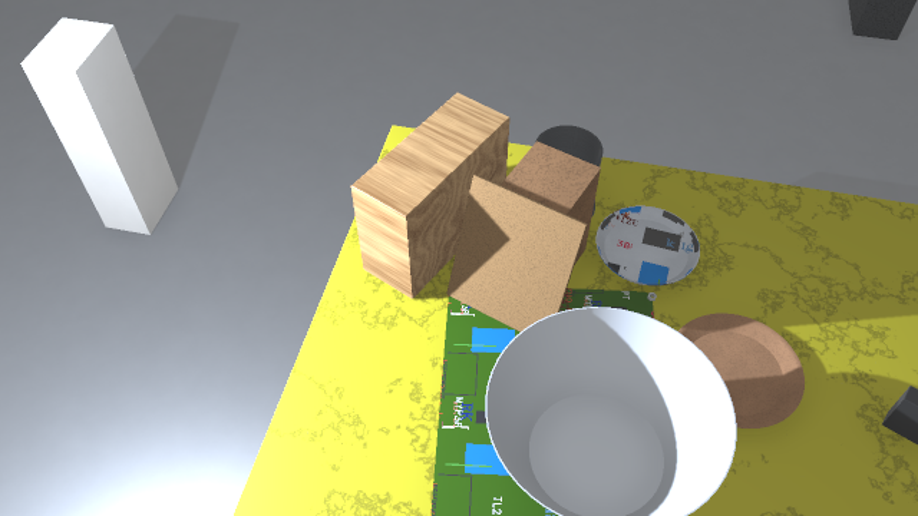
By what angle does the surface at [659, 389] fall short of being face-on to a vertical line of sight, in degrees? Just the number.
64
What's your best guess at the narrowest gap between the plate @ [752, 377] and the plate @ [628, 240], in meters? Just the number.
0.055
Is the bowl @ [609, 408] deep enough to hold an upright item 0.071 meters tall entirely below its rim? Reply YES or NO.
YES
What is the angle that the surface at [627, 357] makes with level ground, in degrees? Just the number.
64
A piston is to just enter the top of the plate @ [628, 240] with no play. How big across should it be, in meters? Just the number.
0.130
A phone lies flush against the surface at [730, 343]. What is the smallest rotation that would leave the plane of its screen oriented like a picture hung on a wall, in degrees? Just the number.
90
